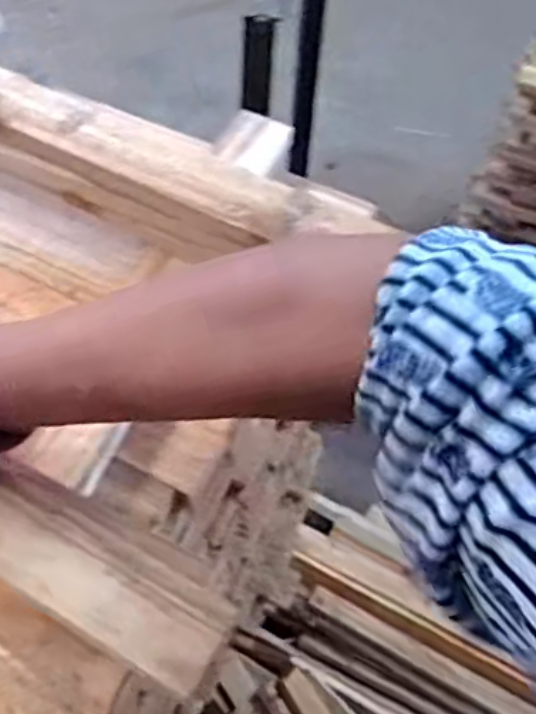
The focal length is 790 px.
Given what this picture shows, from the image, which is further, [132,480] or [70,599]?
[132,480]

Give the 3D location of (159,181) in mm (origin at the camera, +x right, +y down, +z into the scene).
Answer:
(-66, -107, 465)

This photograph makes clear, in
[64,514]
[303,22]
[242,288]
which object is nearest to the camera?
[242,288]

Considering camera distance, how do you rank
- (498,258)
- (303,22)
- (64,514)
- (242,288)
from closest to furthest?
1. (498,258)
2. (242,288)
3. (64,514)
4. (303,22)

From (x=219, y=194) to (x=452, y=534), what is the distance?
26.5cm

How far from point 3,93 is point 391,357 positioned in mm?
353

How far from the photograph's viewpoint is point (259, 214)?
0.454 metres

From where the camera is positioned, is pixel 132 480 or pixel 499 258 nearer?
pixel 499 258

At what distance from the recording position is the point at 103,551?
35.7 cm

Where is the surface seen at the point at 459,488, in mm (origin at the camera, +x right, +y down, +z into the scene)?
(57, 39, 258)

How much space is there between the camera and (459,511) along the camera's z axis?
0.858 ft

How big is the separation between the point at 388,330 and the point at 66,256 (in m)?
0.337

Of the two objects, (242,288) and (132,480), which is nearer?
(242,288)

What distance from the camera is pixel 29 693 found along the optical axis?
344 mm

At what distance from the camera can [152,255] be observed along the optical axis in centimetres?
50.3

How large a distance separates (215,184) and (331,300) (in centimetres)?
19.8

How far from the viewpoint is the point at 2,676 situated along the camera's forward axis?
347 millimetres

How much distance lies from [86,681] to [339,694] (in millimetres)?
1010

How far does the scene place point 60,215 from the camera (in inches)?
22.36

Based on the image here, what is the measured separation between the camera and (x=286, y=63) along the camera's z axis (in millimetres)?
1395

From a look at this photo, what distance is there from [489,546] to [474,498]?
0.050 ft

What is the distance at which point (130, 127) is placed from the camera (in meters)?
0.490

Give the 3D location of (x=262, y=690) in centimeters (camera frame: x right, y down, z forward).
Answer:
(-1.7, 49.7, 125.6)
